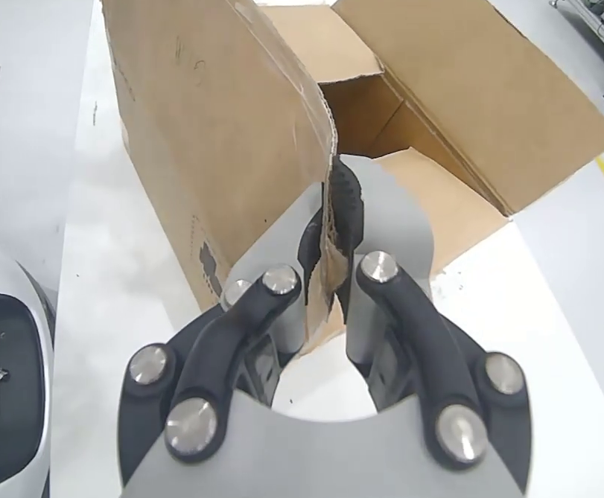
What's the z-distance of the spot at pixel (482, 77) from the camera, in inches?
~11.7 inches
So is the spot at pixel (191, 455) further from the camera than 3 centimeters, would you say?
Yes
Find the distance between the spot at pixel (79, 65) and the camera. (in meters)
~1.147 meters
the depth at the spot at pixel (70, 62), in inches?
~44.9 inches
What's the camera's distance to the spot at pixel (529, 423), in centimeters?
~6.4 centimeters
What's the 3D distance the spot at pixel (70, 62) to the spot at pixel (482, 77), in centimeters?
~134.6 centimeters
